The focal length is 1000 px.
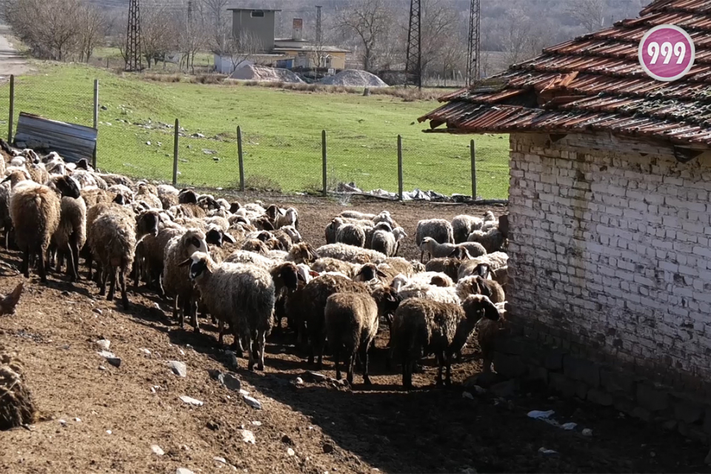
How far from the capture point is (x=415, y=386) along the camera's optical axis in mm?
12336

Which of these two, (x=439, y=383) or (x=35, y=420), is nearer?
(x=35, y=420)

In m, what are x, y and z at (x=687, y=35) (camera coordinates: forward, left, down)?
(11.94, -3.98, -2.42)

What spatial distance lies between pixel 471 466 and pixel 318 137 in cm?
3524

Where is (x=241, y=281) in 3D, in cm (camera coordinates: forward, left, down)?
(1177, 134, 52)

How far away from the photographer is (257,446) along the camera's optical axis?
881 cm

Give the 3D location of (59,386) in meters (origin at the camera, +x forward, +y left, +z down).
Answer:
(8.69, 2.58, 1.30)

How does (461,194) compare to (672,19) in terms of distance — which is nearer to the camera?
(672,19)

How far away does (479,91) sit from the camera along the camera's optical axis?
1325 cm

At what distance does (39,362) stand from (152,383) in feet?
3.49

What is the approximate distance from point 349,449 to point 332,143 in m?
33.9

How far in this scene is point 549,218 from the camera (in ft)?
40.8

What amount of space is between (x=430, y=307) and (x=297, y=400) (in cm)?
209

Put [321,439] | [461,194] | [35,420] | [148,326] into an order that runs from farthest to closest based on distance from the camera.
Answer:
[461,194] > [148,326] > [321,439] > [35,420]

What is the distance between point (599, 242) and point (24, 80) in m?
34.1

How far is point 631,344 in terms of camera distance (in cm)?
1136

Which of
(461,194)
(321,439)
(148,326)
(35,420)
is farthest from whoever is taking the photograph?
(461,194)

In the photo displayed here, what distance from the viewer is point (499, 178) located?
34.4 metres

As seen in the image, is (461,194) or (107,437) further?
(461,194)

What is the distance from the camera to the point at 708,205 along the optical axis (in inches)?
408

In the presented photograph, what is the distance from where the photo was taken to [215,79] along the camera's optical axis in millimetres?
72812

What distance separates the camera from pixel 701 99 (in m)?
10.7

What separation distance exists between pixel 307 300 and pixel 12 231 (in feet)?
16.9
